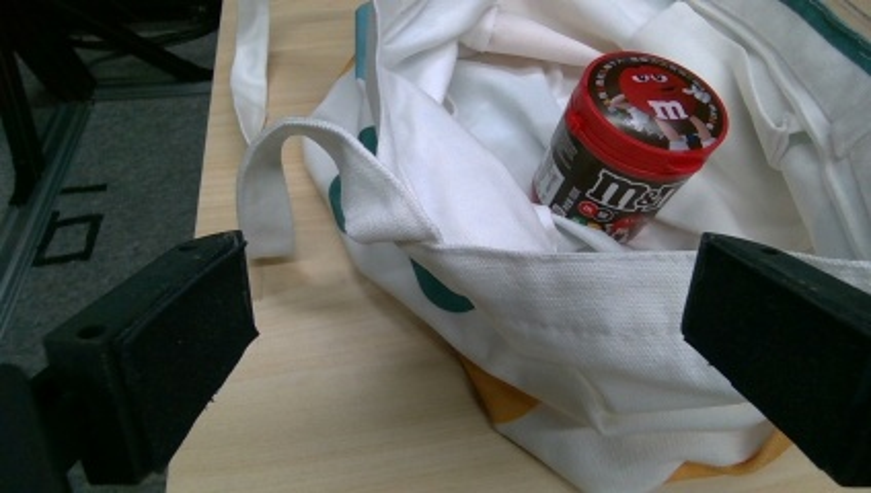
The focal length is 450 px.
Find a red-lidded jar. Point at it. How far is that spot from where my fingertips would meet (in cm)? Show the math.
Where the fingertips would meet: pixel (475, 254), depth ≈ 11.2 cm
Red-lidded jar: pixel (641, 128), depth ≈ 17.8 cm
Forward = object depth - fingertip depth = 17.8 - 11.2 = 6.6 cm
Right of the fingertips ≈ 7.3 cm
Down from the fingertips ≈ -4.9 cm
Total distance = √(forward² + right² + down²) = √(6.6² + 7.3² + (-4.9)²) = 11.0 cm
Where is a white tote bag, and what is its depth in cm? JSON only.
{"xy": [551, 302], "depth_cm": 13.0}
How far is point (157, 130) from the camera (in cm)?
112.5
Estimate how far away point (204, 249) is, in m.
0.081
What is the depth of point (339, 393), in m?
0.202
